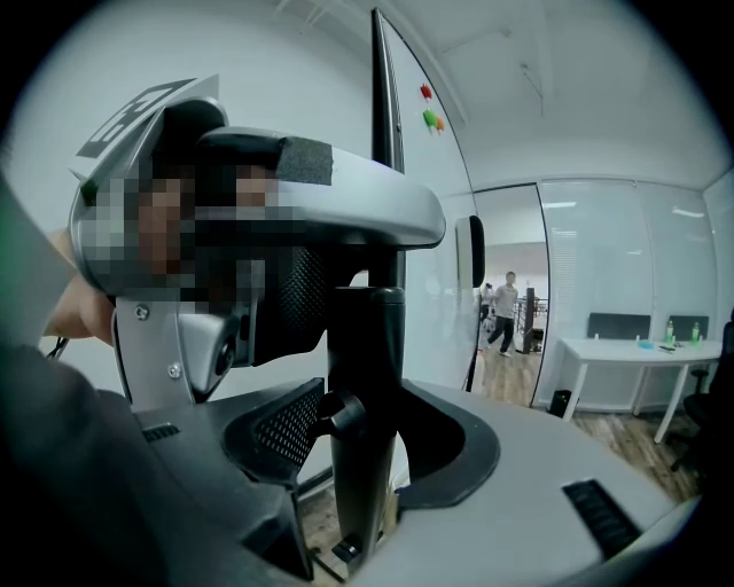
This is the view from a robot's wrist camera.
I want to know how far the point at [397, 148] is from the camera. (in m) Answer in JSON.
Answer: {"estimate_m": 0.095}
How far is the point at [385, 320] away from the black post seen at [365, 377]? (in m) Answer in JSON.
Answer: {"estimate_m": 0.033}
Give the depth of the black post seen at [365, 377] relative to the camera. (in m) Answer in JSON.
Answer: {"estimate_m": 0.086}
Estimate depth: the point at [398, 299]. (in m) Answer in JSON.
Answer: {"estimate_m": 0.090}
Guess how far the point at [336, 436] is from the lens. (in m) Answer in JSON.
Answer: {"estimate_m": 0.071}
